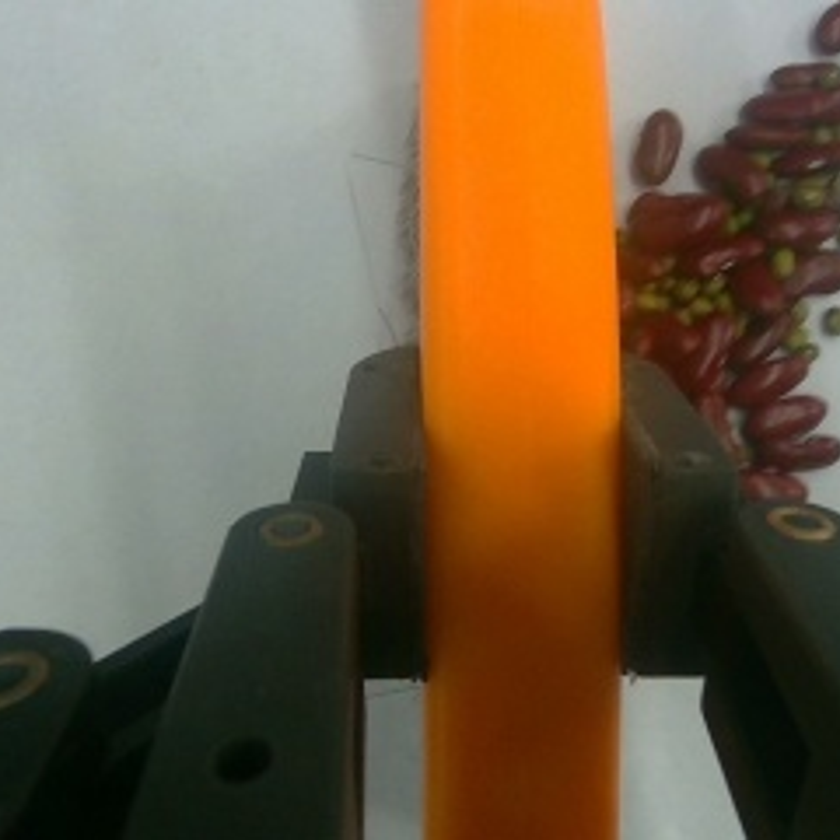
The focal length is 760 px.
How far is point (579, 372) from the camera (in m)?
0.075
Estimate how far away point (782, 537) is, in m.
0.069
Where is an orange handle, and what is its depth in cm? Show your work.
Location: (512, 138)
Opposite edges: (425, 420), (617, 420)
Apparent span = 617 - 425 = 192 px
True span ≈ 2.0 cm
Distance from the camera = focal length · true span / apparent span = 760 · 2.0 / 192 = 7.9 cm
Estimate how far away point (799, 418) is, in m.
0.144
